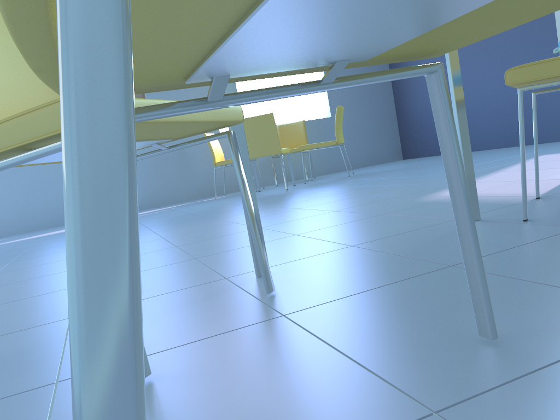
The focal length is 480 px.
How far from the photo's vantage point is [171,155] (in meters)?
5.50

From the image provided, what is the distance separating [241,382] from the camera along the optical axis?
58 centimetres

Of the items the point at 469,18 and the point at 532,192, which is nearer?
the point at 469,18

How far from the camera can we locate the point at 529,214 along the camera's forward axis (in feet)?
4.25

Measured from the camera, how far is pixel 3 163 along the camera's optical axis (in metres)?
0.69

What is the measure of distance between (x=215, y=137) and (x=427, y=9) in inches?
26.4

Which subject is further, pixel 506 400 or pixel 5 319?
pixel 5 319

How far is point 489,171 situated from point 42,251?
8.29 feet

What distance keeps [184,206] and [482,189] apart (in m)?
3.09

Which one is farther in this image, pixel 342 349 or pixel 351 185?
pixel 351 185

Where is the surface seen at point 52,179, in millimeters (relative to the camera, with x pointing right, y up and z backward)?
(-2379, 318, -5078)

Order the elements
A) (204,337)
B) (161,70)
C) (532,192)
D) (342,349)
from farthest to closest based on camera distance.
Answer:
(532,192) → (204,337) → (342,349) → (161,70)

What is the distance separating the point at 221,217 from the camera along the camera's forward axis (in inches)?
109

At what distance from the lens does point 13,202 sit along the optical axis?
496cm

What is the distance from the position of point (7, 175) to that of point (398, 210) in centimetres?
449

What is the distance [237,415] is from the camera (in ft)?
1.67

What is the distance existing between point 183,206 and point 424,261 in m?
3.79

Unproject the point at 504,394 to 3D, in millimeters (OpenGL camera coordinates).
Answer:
(212, -174, -458)

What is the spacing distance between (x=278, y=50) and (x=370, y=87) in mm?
6348

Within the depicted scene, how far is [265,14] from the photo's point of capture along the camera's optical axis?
0.25m

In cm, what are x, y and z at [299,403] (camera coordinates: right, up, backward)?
(2, -20, -51)

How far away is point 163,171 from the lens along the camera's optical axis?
18.0 ft

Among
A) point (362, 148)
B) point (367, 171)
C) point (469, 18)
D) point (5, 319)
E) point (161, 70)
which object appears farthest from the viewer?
point (362, 148)
